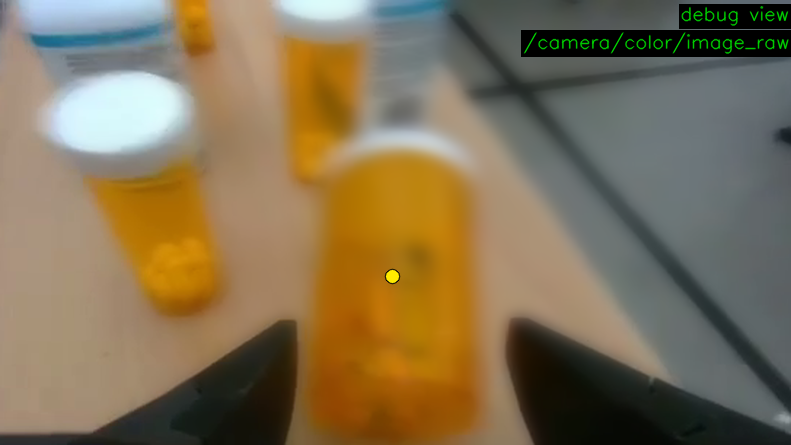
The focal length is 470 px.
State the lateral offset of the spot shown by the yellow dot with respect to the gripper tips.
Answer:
Measured sideways from the fingers, the position of the spot shown by the yellow dot is 0.1 in left.
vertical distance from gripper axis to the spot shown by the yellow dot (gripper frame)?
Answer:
According to the wrist camera, the spot shown by the yellow dot sits relative to the claw's center line at 0.6 in up.
